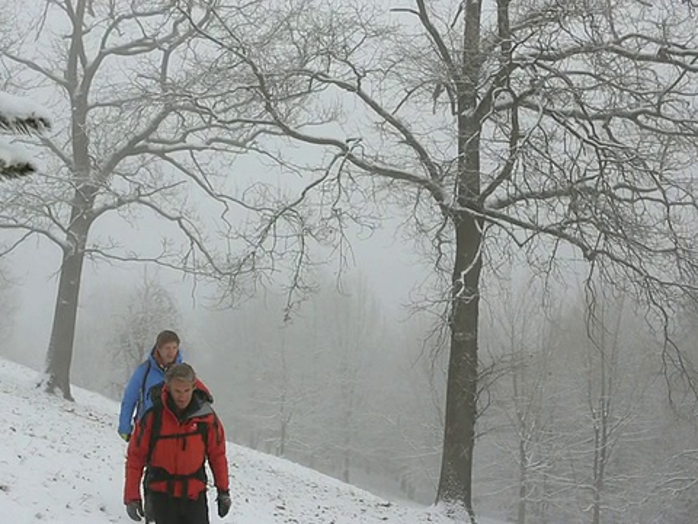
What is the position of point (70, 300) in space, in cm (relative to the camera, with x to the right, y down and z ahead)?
(-602, 83, 1427)

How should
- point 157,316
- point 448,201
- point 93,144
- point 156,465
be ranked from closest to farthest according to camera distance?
point 156,465, point 448,201, point 93,144, point 157,316

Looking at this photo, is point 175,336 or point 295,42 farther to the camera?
point 295,42

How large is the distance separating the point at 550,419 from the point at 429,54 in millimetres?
20773

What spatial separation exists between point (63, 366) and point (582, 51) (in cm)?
1167

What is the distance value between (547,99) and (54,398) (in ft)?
35.4

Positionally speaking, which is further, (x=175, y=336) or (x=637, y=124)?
(x=637, y=124)

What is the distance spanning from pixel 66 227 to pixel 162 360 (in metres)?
9.35

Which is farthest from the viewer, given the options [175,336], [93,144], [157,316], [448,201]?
[157,316]

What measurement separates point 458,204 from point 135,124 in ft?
22.2

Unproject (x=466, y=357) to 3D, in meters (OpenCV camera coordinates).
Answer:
(1.68, 1.37, 9.75)

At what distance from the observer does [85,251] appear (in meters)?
14.1

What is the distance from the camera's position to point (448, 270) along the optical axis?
410 inches

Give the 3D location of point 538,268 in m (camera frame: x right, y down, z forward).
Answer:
(2.46, 0.08, 8.81)

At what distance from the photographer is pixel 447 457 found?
9.74m

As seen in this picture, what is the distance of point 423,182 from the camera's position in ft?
31.6

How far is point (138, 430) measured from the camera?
4.46m

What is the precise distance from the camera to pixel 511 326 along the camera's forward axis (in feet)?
80.8

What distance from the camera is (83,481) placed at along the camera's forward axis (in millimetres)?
6476

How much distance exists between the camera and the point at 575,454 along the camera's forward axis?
2548 cm

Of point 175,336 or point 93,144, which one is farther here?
point 93,144

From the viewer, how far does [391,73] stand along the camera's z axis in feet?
30.9

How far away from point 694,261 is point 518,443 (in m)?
19.9
